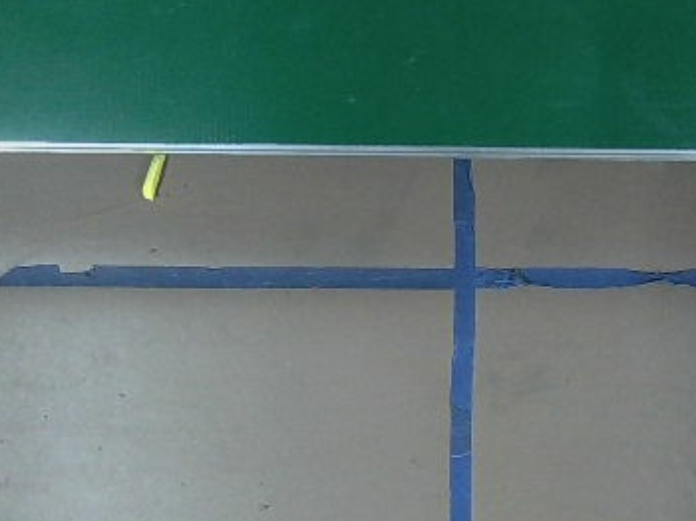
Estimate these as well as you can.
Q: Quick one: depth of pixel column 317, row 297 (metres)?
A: 0.442 m from the camera.
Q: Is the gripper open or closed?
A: The gripper cannot be clearly seen in this photo, so its state cannot be determined.
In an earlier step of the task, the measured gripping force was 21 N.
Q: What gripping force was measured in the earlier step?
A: 21 N
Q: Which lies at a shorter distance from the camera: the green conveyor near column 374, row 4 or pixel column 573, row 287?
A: The green conveyor near column 374, row 4 is in front.
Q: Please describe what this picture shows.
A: The picture shows a green surface with a pale metallic edge above a greyish-brown surface marked with crossing strips of blue tape, with a small yellow object near the edge.
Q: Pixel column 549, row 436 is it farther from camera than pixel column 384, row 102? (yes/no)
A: Yes
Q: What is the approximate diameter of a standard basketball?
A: About 24 centimetres
